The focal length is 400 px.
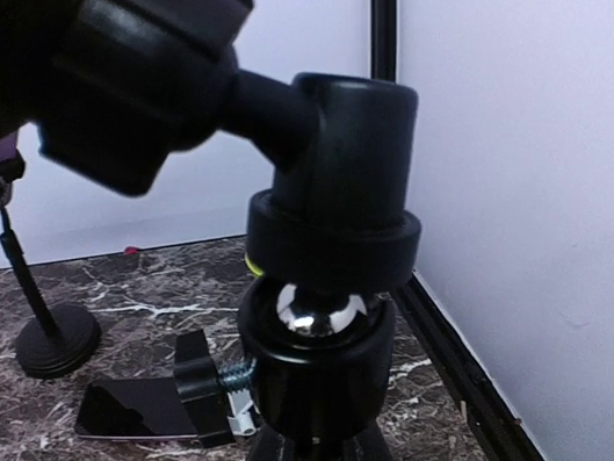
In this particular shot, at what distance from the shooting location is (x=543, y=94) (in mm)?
269

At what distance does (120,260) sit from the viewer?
21.56 inches

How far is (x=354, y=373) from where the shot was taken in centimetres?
5.9

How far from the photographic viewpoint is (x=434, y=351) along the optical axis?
39.9 cm

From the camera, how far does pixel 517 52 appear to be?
0.29 metres

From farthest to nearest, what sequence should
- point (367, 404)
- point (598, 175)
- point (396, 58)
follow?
point (396, 58) > point (598, 175) > point (367, 404)

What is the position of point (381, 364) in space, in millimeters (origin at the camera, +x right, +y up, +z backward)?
(12, -22, -62)

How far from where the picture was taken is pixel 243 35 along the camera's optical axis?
0.49m

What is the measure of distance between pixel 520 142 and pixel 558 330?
0.17 m

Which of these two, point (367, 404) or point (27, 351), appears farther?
point (27, 351)

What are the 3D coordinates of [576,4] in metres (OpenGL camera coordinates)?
(0.195, 0.162, -0.208)

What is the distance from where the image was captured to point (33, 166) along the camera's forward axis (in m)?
0.50

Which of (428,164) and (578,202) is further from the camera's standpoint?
(428,164)

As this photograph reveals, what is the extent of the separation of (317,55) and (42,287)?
1.712 feet

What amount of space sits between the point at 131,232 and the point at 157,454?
0.38m

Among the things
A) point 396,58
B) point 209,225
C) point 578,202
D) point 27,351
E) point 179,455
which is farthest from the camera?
point 209,225

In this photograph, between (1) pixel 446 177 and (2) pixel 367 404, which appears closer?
(2) pixel 367 404

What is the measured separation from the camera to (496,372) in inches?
15.04

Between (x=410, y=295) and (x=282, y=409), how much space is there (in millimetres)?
441

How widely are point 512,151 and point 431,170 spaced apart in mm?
165

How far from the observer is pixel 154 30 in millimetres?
38

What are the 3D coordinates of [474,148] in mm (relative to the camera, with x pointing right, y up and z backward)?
(175, 85, -385)

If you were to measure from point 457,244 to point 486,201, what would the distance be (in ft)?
0.27
